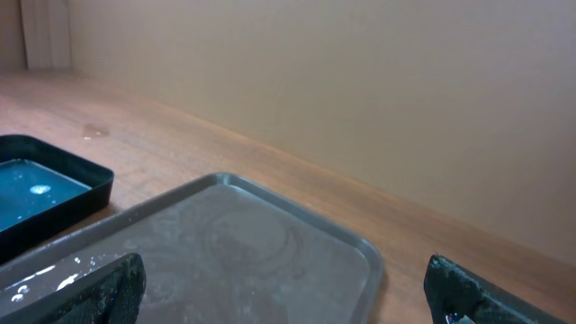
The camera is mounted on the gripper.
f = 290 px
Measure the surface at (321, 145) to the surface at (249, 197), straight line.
23.9 centimeters
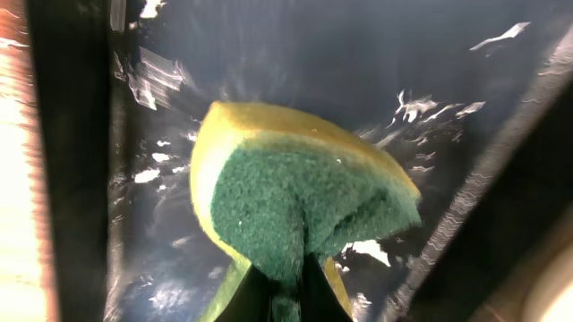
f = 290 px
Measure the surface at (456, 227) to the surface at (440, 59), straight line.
8.9 centimeters
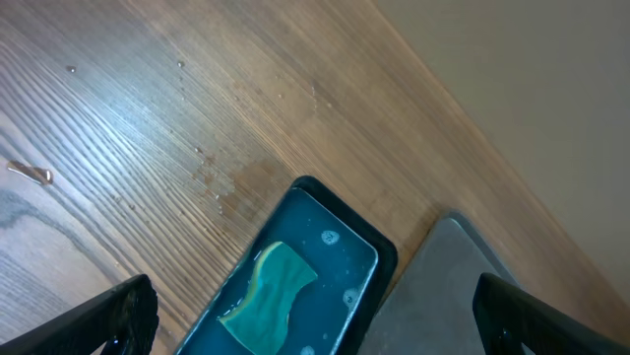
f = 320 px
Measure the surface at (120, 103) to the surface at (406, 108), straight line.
44.1 centimeters
